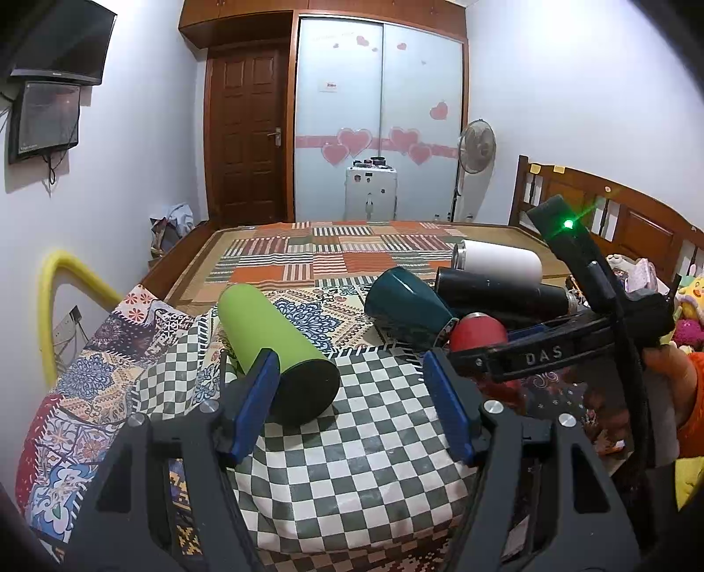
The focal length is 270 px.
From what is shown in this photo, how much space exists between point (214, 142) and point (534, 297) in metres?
2.889

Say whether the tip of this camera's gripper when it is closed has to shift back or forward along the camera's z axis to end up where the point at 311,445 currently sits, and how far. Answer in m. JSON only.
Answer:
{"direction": "forward", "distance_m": 0.048}

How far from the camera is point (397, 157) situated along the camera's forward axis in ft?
6.845

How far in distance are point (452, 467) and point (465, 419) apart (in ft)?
0.437

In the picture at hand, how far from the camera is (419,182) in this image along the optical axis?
221.5cm

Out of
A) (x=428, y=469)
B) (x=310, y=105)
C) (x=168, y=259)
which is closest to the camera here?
(x=428, y=469)

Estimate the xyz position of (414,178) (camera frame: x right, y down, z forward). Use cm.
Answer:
(54.2, -90.5, 219.2)

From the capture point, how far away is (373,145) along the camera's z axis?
2.018 metres

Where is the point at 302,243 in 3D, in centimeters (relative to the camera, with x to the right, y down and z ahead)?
(-21.0, -16.3, 111.1)

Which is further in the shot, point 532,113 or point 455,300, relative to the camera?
point 532,113

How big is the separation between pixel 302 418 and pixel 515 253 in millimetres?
348

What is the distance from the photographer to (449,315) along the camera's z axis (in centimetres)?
25.4

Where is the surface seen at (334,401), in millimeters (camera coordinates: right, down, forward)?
(-16, 104, 221)

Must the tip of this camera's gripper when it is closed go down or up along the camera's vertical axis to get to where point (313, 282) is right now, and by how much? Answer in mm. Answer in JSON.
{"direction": "up", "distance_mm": 37}

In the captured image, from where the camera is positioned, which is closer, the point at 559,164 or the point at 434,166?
the point at 559,164

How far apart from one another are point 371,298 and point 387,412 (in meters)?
0.124

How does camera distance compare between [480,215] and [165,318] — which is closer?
[165,318]

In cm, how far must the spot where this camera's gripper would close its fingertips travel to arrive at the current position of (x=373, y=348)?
16.3

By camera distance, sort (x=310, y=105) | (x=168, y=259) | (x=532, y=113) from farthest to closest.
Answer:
(x=310, y=105) > (x=532, y=113) > (x=168, y=259)

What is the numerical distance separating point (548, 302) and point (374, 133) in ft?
6.891

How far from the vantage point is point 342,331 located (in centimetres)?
31.6

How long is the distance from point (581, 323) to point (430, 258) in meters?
0.938

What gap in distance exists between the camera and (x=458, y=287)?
11.88 inches

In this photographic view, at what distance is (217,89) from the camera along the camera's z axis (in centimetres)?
194.3

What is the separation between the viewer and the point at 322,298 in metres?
0.386

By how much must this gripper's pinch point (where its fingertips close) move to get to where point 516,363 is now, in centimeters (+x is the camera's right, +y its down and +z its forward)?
(9.7, 1.3, 0.3)

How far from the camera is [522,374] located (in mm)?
129
